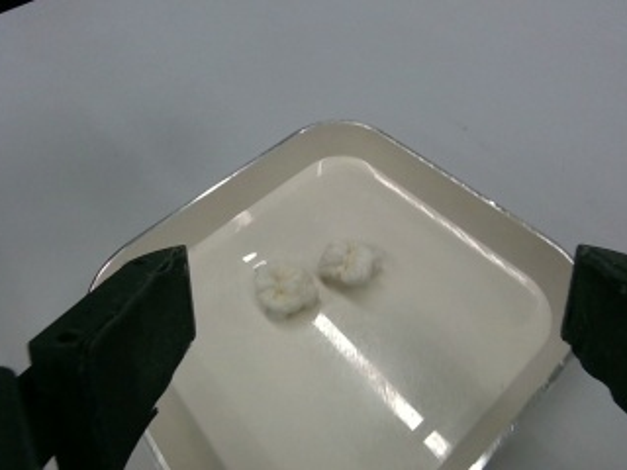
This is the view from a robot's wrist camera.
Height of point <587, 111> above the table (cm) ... 0.0
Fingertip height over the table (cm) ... 6.1
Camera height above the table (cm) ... 15.6
